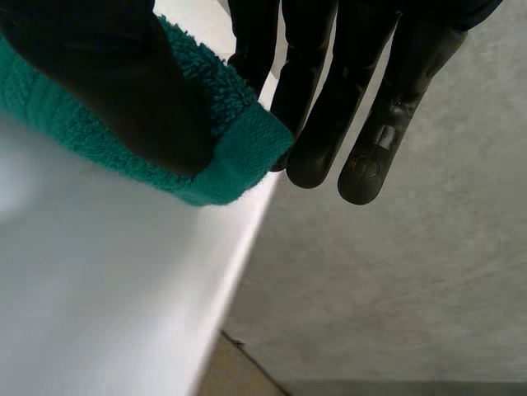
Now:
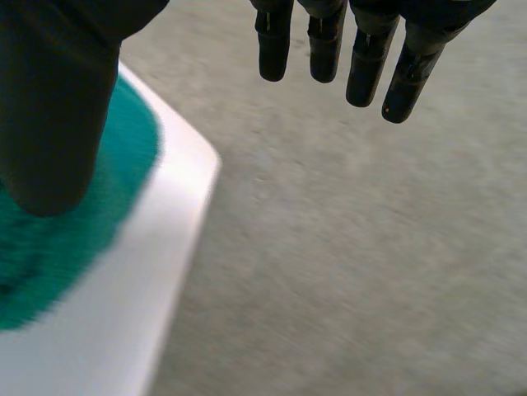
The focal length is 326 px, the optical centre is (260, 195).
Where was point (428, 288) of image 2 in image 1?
[474, 266]
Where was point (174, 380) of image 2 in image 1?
[235, 296]
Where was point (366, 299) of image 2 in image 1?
[413, 264]
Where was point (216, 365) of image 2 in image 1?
[271, 292]
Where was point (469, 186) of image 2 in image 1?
out of view
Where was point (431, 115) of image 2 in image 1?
[515, 107]
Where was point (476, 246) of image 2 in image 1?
out of view
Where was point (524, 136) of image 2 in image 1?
out of view
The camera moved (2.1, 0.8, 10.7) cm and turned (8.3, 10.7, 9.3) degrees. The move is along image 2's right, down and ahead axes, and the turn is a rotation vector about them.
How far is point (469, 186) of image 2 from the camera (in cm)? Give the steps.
Same point in image 1: out of view, so can't triangulate
Estimated depth ~ 57.9 cm
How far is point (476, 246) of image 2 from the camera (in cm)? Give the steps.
Same point in image 1: out of view, so can't triangulate
Estimated depth ~ 63.0 cm
